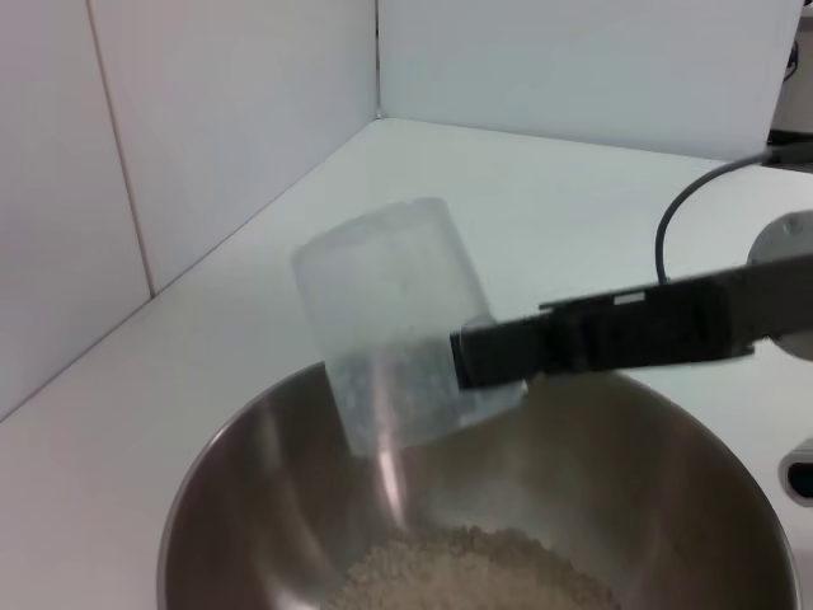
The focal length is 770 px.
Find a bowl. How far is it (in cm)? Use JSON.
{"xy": [600, 469], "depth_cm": 35.7}
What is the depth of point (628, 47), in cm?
72.8
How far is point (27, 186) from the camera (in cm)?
43.8
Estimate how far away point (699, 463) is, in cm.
31.6
